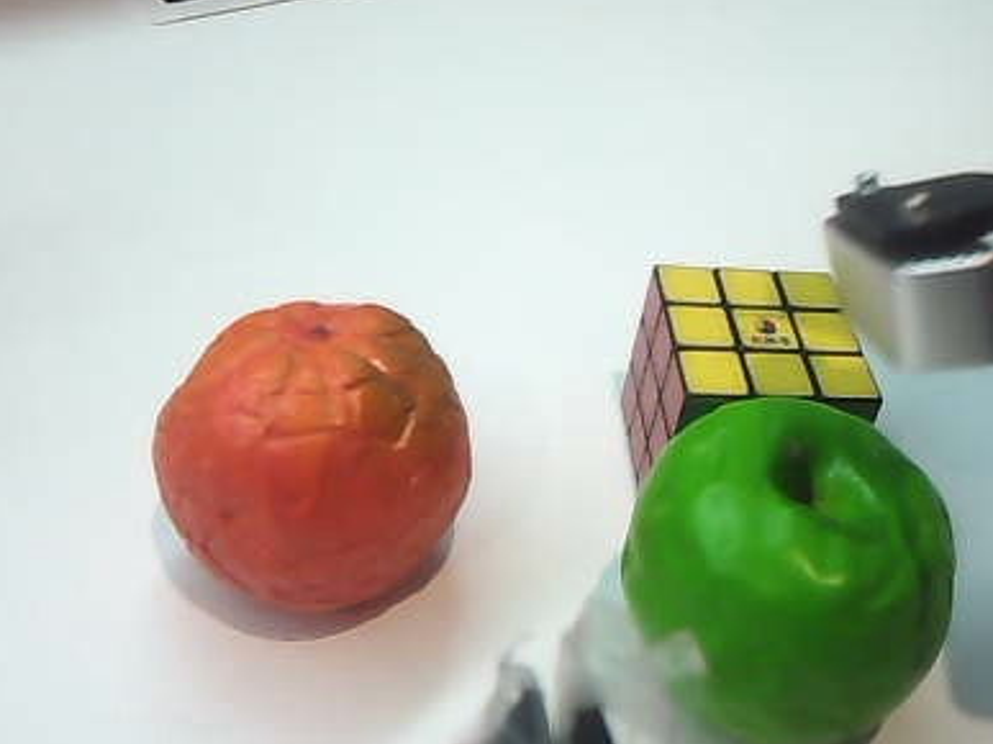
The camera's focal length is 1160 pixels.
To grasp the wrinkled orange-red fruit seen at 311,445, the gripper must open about 0.072 m.
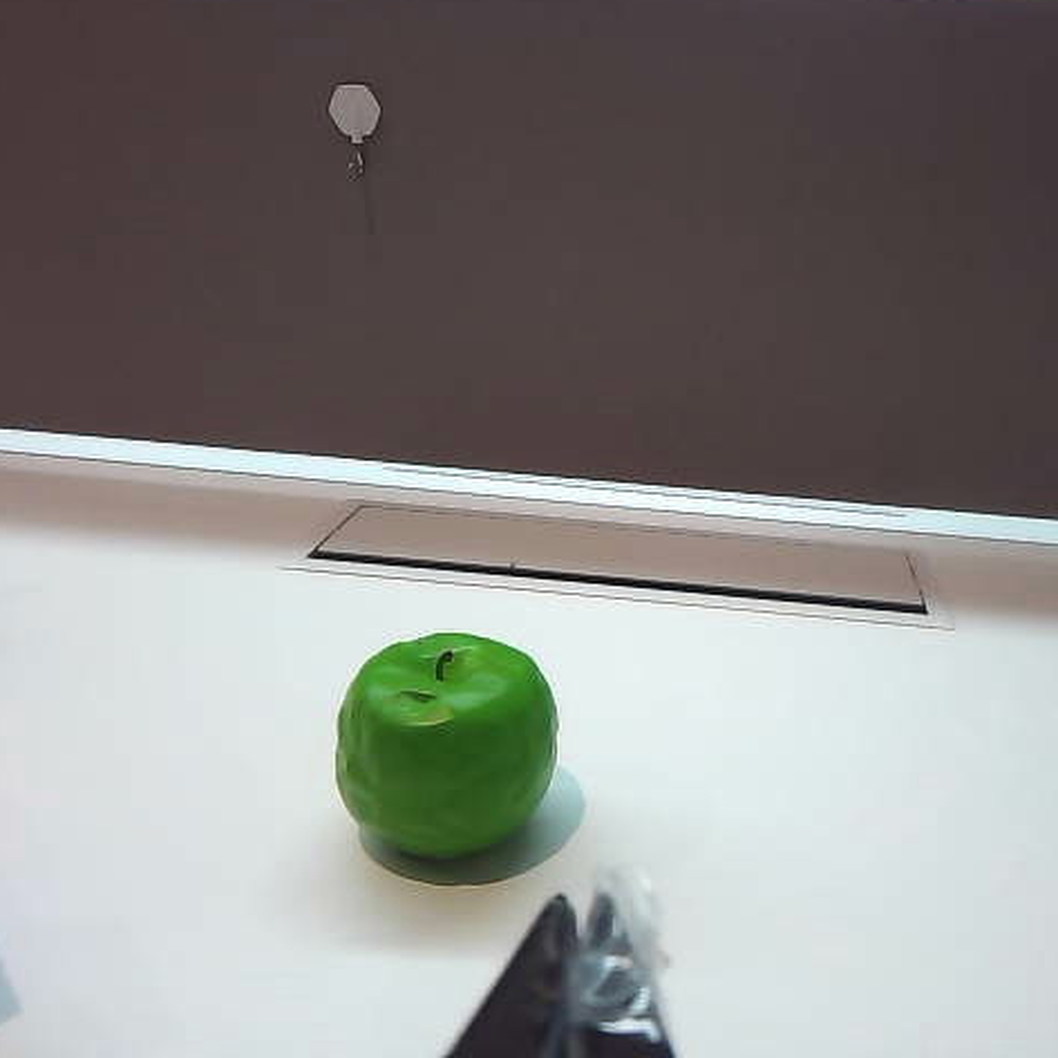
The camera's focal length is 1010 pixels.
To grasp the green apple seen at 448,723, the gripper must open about 0.075 m.
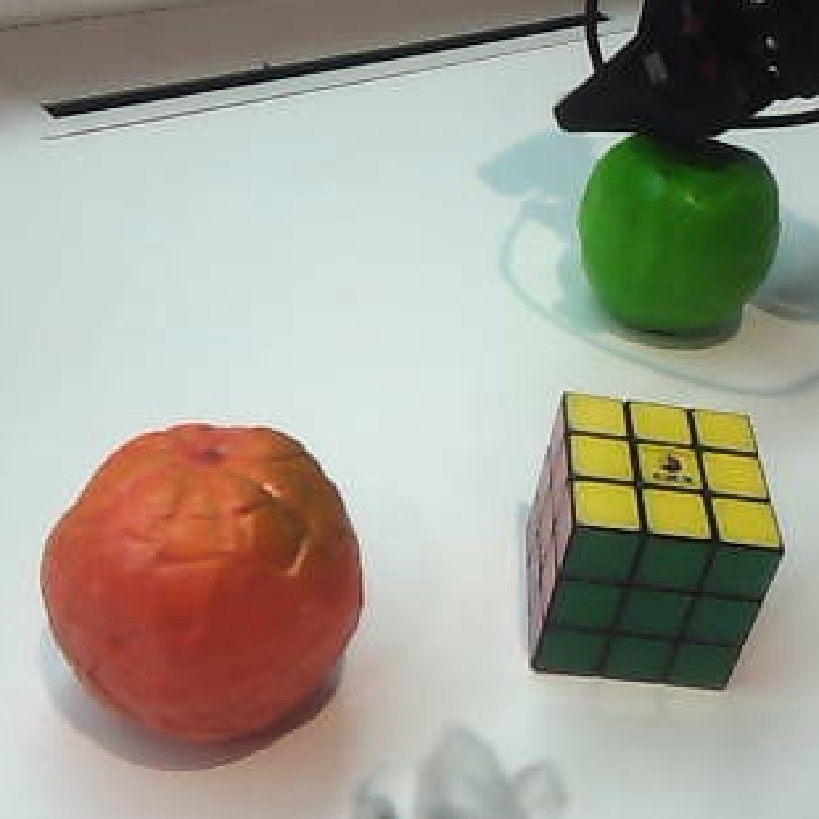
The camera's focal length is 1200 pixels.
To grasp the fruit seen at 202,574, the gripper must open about 0.072 m.
